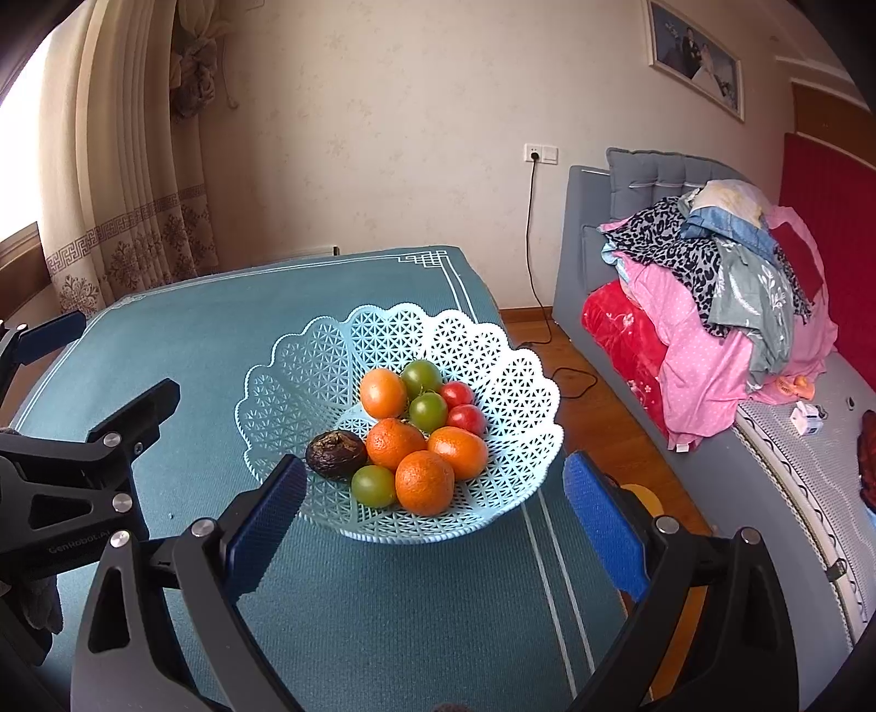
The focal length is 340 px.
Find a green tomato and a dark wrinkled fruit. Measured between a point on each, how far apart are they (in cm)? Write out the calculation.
Green tomato: pixel (372, 485), depth ~ 18.6 cm
Dark wrinkled fruit: pixel (335, 453), depth ~ 20.0 cm
Offset in the image plane ~ 3.0 cm
Depth offset = 20.0 - 18.6 = 1.4 cm
Straight-line distance = sqrt(offset in the image plane**2 + depth offset**2) = sqrt(3.0**2 + 1.4**2) = 3.3 cm
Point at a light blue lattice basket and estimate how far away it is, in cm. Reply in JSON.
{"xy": [305, 394], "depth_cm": 25.2}
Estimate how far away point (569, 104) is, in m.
1.17
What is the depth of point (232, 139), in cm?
102.5
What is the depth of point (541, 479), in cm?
16.1
